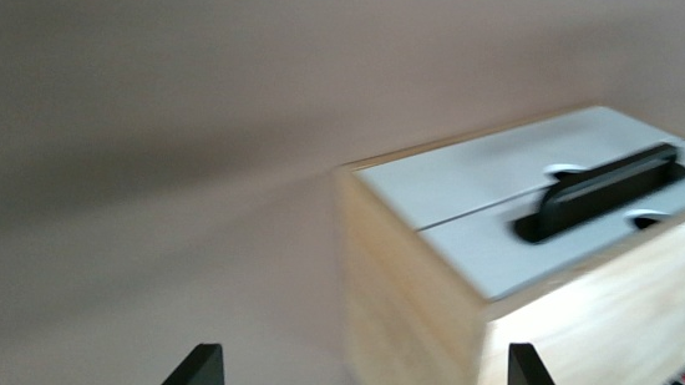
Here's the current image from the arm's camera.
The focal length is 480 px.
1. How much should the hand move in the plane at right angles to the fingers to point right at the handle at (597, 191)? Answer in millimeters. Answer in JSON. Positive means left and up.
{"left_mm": -164, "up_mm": 29}
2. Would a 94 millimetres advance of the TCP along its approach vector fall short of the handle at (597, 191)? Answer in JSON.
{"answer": true}
